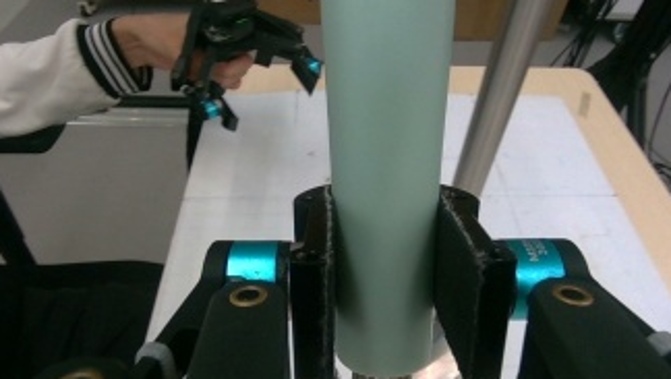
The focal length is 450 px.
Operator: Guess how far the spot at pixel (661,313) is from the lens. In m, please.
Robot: The spot at pixel (661,313) sits about 0.408 meters away.
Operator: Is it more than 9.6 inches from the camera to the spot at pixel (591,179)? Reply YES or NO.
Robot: YES
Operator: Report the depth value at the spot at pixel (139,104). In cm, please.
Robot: It's roughly 160.1 centimeters from the lens.
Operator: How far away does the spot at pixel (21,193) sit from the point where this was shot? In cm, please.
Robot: The camera is 135.9 centimeters from the spot at pixel (21,193).
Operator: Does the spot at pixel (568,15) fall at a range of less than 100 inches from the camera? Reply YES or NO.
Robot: YES
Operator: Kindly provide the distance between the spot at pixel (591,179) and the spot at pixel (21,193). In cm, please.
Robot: Looks like 150.8 centimeters.
